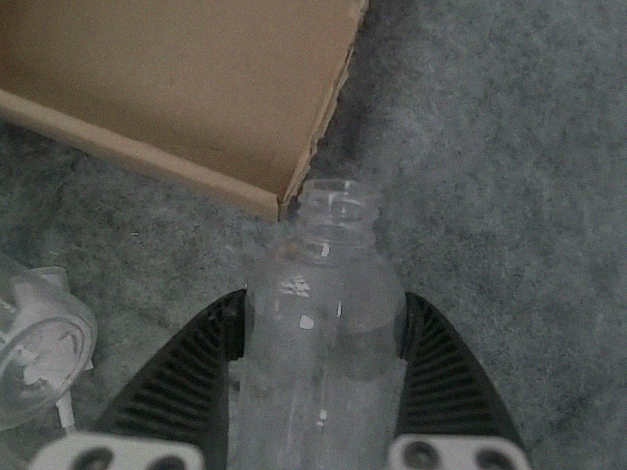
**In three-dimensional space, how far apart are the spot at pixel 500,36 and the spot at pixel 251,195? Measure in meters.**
0.142

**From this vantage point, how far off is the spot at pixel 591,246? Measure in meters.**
0.190

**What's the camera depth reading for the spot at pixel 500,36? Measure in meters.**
0.195

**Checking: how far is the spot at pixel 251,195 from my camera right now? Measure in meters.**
0.127

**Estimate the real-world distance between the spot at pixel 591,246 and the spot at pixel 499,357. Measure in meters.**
0.063

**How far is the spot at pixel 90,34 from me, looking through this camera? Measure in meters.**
0.184

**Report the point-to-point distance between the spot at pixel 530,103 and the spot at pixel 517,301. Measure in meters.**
0.086

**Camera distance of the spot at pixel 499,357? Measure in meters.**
0.184

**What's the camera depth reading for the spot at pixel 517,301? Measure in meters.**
0.186

